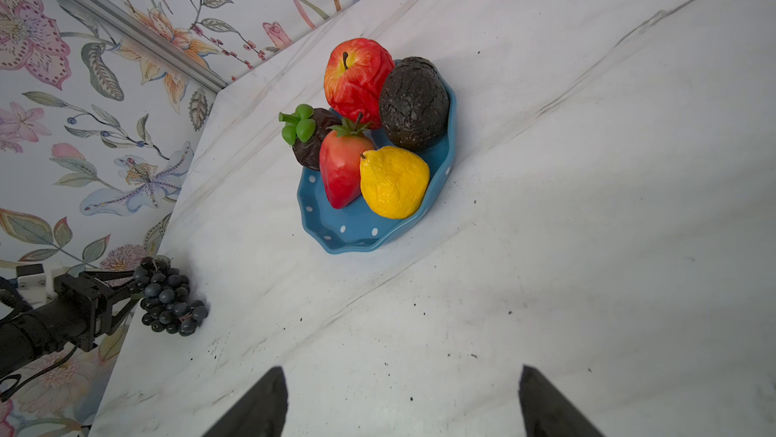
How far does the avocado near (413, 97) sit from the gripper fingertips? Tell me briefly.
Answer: Around 7.4 inches to the avocado near (413, 97).
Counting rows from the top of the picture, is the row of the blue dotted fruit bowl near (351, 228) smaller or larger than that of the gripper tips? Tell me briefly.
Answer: The row number is smaller for the blue dotted fruit bowl near (351, 228).
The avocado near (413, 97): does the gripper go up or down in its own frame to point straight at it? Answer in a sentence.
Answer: In gripper coordinates, the vertical direction toward the avocado near (413, 97) is up.
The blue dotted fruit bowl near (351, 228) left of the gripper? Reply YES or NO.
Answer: YES.
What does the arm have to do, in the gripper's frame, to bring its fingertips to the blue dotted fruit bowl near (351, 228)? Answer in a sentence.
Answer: The gripper should go 2.0 inches to the left, 1.9 inches down and 7.8 inches forward.
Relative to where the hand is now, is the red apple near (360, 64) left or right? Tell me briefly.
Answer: My answer: left.
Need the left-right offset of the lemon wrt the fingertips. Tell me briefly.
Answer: About 0.3 inches to the left.
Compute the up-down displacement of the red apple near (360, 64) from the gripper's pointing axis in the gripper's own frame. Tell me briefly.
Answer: Looks like 3.5 inches up.
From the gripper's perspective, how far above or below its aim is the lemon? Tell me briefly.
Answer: Approximately 0.8 inches up.
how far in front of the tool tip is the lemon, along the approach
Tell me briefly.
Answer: Still 6.0 inches.
